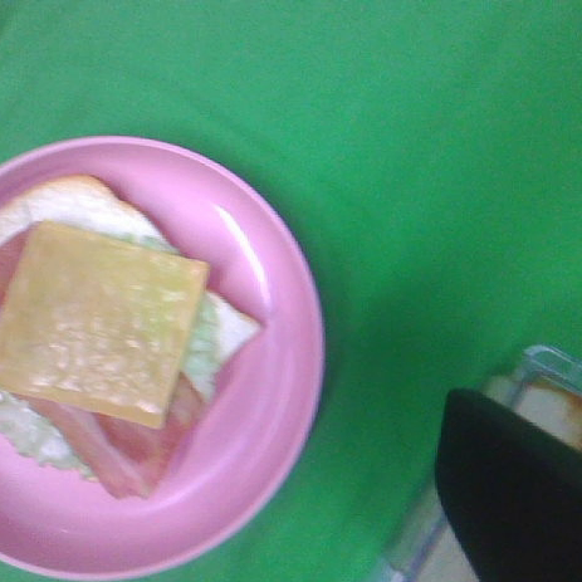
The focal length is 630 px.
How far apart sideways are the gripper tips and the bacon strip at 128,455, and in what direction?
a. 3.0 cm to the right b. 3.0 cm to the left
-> b
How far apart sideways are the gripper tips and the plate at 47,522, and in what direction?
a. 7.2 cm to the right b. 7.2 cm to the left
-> b
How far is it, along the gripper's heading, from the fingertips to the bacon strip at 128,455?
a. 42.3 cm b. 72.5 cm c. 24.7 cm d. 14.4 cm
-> d
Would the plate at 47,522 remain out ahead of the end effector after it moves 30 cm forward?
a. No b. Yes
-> a
